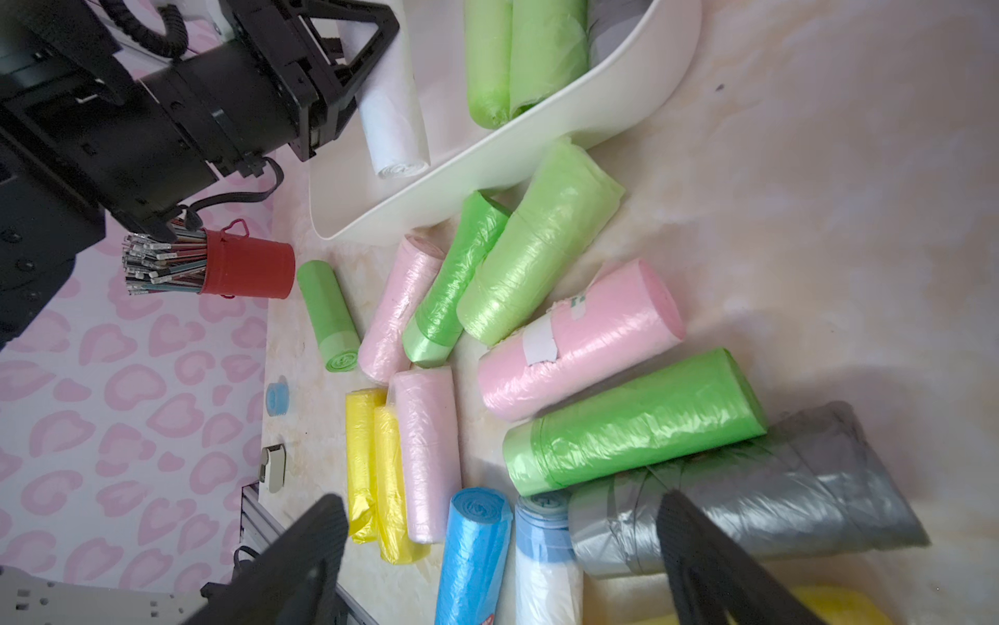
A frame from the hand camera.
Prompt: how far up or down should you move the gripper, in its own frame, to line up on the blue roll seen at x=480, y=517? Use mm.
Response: down: 160mm

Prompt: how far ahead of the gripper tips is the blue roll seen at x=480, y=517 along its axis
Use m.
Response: 0.111m

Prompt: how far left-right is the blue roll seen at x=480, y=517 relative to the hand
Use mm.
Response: left: 12mm

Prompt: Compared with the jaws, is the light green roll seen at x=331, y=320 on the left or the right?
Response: left

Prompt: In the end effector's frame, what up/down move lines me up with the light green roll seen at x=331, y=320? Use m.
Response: down: 0.108m

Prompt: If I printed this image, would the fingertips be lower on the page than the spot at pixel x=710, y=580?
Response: no

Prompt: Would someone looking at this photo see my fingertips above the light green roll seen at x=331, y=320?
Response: no

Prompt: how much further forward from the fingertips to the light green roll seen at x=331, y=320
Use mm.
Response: 312mm

